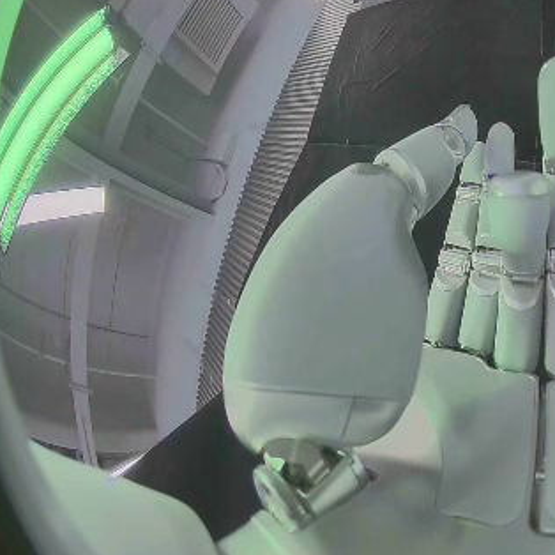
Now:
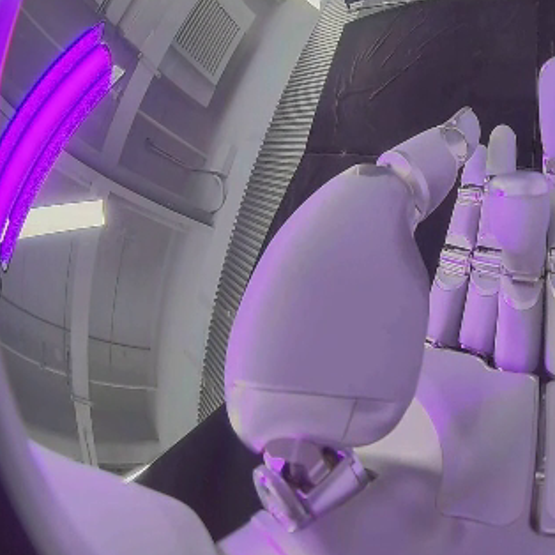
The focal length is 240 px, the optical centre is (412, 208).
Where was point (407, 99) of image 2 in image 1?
[410, 91]
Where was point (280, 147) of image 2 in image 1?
[282, 136]
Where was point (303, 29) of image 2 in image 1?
[306, 18]
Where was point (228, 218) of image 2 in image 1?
[229, 206]
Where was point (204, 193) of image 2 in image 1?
[205, 181]
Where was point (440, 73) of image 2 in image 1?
[444, 65]
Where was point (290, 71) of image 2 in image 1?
[293, 61]
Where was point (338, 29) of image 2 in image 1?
[342, 19]
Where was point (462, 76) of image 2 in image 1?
[465, 69]
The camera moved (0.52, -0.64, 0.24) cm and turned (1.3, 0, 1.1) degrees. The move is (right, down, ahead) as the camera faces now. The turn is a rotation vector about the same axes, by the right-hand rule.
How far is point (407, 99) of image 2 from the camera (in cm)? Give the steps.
In image 1: (410, 91)
Lens distortion: too large to triangulate
Depth: about 91.6 cm
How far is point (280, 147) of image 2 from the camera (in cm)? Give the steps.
In image 1: (282, 136)
Lens distortion: too large to triangulate
Depth: about 122.0 cm
